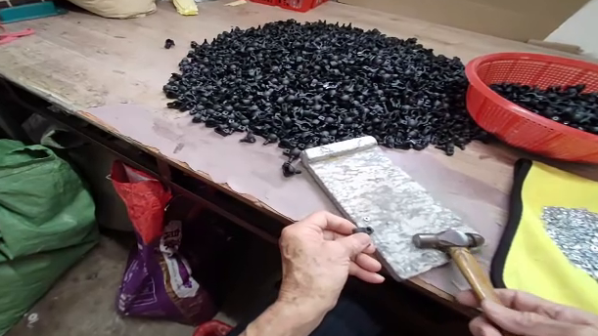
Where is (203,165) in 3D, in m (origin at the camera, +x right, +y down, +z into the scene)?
(-0.124, -0.004, 0.382)

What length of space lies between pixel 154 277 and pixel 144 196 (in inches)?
15.73

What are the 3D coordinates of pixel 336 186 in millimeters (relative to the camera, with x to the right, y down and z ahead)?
(41, 28, 382)

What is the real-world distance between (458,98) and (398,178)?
0.893 feet

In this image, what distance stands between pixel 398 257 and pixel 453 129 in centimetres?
30.6

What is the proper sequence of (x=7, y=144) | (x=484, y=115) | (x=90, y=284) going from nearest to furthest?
1. (x=484, y=115)
2. (x=7, y=144)
3. (x=90, y=284)

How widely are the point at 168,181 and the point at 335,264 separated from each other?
33.9 cm

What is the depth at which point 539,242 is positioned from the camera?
0.382 metres

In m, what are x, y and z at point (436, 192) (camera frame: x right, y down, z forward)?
(0.168, 0.038, 0.429)

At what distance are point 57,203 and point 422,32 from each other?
110.9 centimetres

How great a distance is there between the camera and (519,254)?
0.372 meters

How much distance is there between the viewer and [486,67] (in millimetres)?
567

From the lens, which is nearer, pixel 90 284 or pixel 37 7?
pixel 37 7

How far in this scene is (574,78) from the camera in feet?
1.969

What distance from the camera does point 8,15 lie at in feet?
1.911

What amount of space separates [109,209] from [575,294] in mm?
931

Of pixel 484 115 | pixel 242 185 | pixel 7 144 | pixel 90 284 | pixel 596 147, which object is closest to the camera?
pixel 242 185

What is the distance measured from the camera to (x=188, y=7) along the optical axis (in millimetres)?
743

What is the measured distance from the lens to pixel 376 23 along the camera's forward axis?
862 mm

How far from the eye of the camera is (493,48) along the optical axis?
0.862 m

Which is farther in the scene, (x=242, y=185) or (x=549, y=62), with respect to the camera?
(x=549, y=62)

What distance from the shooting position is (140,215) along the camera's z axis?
1.721ft
